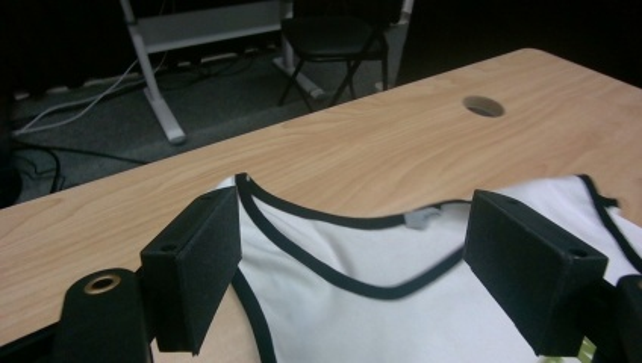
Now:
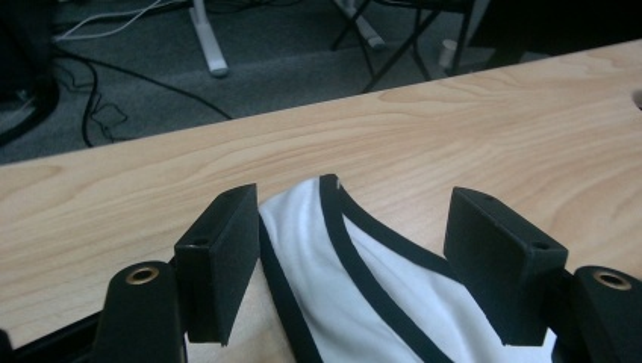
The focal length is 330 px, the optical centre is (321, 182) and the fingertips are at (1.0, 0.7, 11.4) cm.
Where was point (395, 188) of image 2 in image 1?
[292, 179]
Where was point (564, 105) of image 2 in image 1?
[414, 112]
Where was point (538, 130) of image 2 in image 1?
[394, 131]
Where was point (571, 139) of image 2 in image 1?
[417, 133]
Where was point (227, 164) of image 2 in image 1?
[177, 181]
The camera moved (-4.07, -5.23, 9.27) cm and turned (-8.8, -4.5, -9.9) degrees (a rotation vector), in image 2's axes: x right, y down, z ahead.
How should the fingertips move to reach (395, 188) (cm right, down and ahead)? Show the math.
Same point in image 1: (292, 179)
Lens distortion: small
With the camera's turn undone = (292, 179) rotated by (8.8, 4.5, 9.9) degrees = (323, 125)
Shift in x = 323 - 395 = -72 px
Pixels from centre = 323 - 321 = 2 px
Depth = (focal length × move right - pixels from centre × move ahead) / shift = (330 × (-4.07) - 2 × 9.27) / (-72) = (-1343.1 - 18.54) / (-72) = -1361.64 / (-72) = 18.9 cm
Right of the camera = (x - centre x) × depth / focal length = (395 - 321) × 18.9 / 330 = 4.2 cm
Down from the camera = (y - centre y) × depth / focal length = (188 - 182) × 18.9 / 330 = 0.3 cm
From the fingertips = (right, down, depth) - fingertips = (4.2, 0.3, 18.9) - (1.0, 0.7, 11.4) = (3.2, -0.4, 7.5) cm
Between the fingers? no
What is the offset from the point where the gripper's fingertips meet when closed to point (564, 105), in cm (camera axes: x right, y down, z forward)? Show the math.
Same point in image 1: (414, 112)
Lens distortion: small
With the camera's turn undone = (414, 112) rotated by (8.8, 4.5, 9.9) degrees = (463, 75)
Shift in x = 463 - 564 = -101 px
Pixels from centre = 463 - 321 = 142 px
Depth = (focal length × move right - pixels from centre × move ahead) / shift = (330 × (-4.07) - 142 × 9.27) / (-101) = (-1343.1 - 1316.34) / (-101) = -2659.44 / (-101) = 26.3 cm
Right of the camera ≈ 19.6 cm
Down from the camera ≈ -6.2 cm
From the fingertips = (right, down, depth) - fingertips = (19.6, -6.2, 26.3) - (1.0, 0.7, 11.4) = (18.6, -6.9, 14.9) cm
Between the fingers? no
